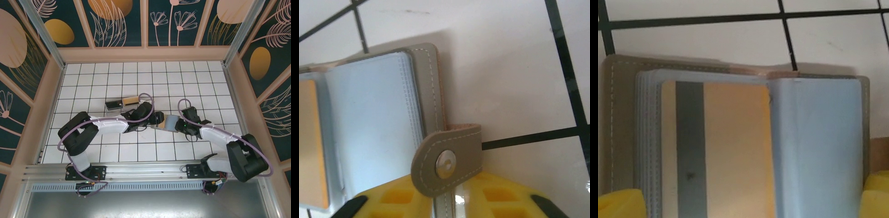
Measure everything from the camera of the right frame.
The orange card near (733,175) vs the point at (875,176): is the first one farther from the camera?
No
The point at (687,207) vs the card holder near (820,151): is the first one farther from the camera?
No
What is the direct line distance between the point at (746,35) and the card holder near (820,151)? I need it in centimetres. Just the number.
7.5
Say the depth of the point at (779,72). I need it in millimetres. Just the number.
184
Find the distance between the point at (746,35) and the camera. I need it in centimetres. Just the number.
17.4
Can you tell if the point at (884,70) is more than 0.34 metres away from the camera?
No
